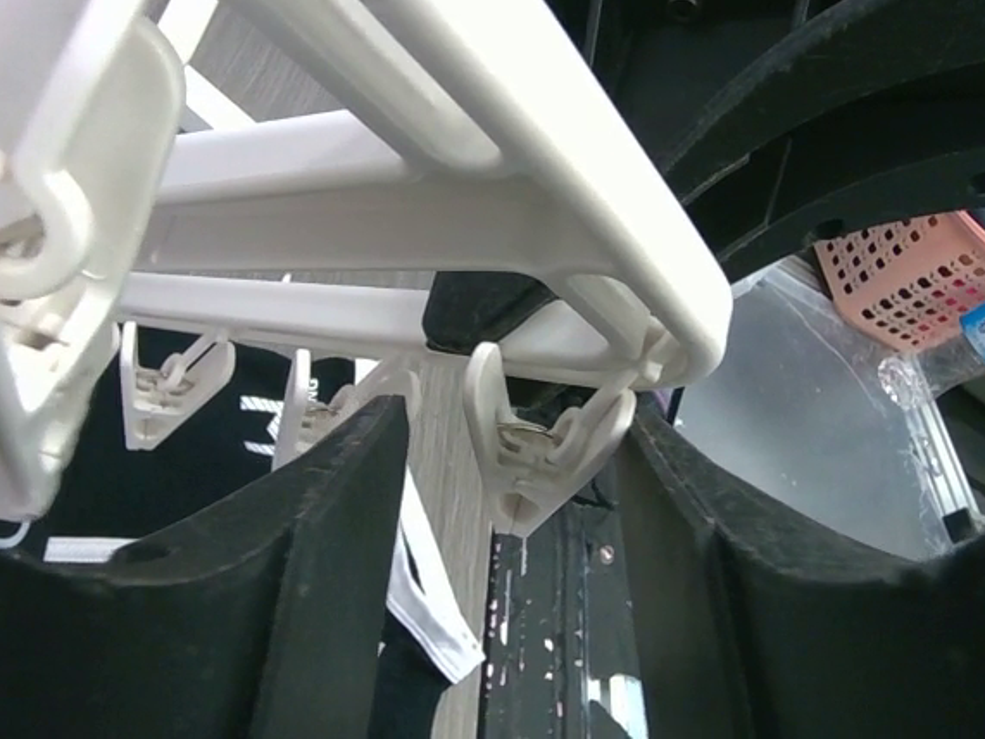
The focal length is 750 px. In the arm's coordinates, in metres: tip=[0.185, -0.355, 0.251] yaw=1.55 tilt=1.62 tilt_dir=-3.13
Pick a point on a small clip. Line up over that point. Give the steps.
Small clip: at (540, 461)
Where the gripper would land: (504, 418)
Offset right in the picture: about 0.005 m
Offset up in the picture: about -0.012 m
Picture right, in the arm's axes = (cos(yaw), sin(yaw)) = (cos(1.55), sin(1.55)) = (0.021, 1.000)
Picture up, in the arm's axes = (-sin(yaw), cos(yaw)) = (-1.000, 0.021)
Move = offset right * picture right + offset up * picture up = 0.005 * (0.021, 1.000) + (-0.012) * (-1.000, 0.021) = (0.012, 0.005) m
Goal = tip + move = (0.185, -0.355) + (0.012, 0.005) = (0.197, -0.350) m
Distance to move = sqrt(0.012^2 + 0.005^2) = 0.013 m
Lined up to begin with (within 0.02 m)? 0.013 < 0.02, so yes
